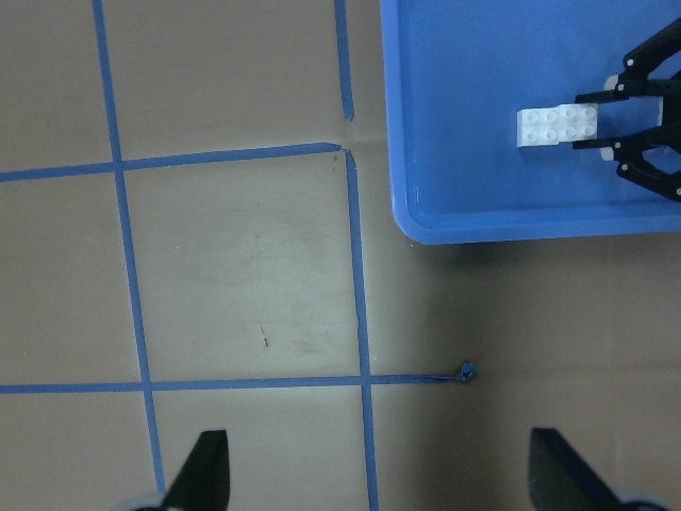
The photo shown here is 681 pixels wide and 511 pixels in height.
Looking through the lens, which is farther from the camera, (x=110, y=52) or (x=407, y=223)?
(x=110, y=52)

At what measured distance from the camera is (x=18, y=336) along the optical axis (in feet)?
1.828

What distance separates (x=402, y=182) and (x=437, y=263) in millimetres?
93

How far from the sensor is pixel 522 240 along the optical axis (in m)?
0.475

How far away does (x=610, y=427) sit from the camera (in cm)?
49.1

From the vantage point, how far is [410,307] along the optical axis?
1.636 feet

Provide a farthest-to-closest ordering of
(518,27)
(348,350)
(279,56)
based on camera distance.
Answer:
1. (348,350)
2. (279,56)
3. (518,27)

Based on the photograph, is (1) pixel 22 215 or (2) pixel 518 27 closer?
(2) pixel 518 27

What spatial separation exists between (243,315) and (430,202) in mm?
227

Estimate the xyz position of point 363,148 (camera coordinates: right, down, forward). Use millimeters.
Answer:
(18, -104, 481)

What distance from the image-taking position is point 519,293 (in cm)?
48.3

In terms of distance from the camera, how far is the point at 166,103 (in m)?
0.498

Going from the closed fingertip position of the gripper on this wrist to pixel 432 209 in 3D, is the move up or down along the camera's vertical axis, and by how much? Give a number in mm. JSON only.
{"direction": "up", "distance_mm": 103}

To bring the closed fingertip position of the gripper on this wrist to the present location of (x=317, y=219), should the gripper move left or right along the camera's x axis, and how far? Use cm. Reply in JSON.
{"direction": "left", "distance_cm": 4.0}

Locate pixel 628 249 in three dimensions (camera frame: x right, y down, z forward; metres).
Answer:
(0.267, -0.005, 0.464)

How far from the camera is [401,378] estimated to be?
20.07 inches

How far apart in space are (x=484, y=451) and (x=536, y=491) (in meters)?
0.405

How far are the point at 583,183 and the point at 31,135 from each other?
1.844ft

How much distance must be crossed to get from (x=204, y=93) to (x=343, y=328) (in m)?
0.276

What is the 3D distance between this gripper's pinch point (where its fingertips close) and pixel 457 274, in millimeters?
344

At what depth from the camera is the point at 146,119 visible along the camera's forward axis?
1.651 feet

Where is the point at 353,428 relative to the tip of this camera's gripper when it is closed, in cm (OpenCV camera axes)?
(-0.3, 12.7, 36.4)

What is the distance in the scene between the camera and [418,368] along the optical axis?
0.507 metres

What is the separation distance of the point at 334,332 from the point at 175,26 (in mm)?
346

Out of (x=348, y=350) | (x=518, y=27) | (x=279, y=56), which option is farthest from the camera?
(x=348, y=350)

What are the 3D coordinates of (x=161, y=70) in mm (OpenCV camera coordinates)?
(-185, -185, 494)
